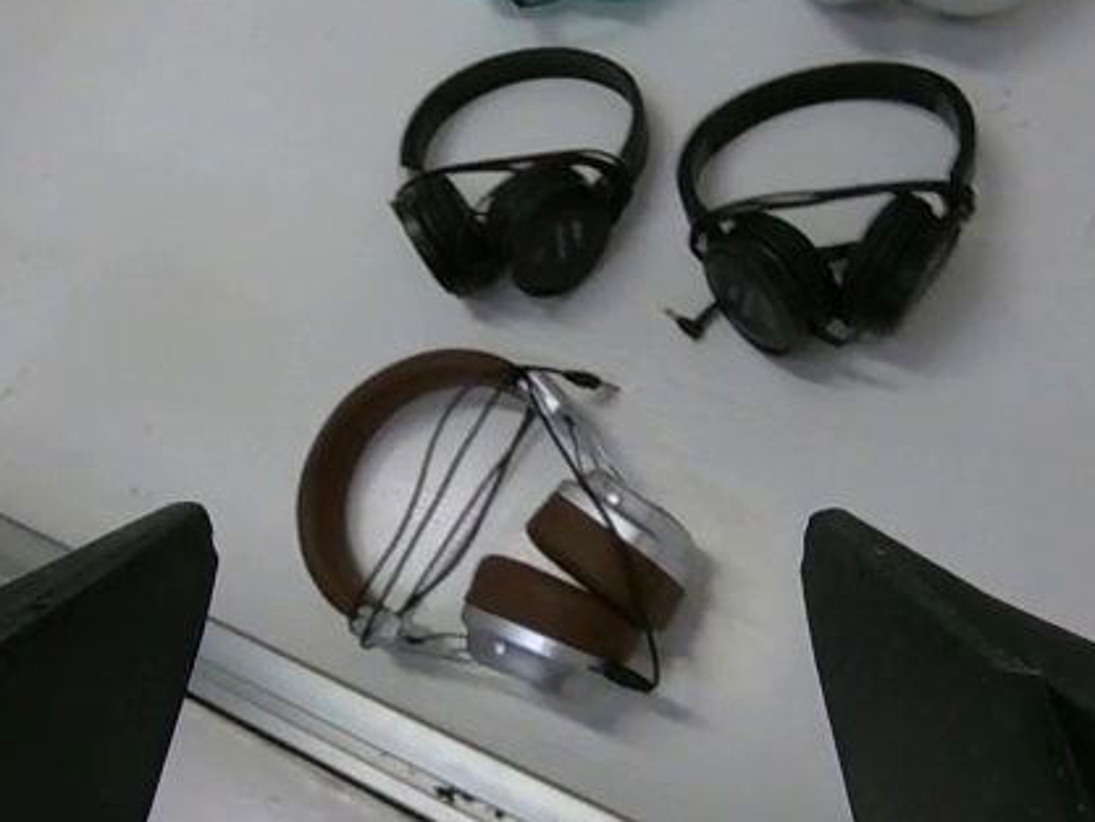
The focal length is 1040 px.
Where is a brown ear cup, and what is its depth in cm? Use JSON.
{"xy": [510, 589], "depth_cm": 44.4}
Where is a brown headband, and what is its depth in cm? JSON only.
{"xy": [410, 379], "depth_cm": 55.5}
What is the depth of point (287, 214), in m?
0.66
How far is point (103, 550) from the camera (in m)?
0.12
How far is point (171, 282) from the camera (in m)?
0.67
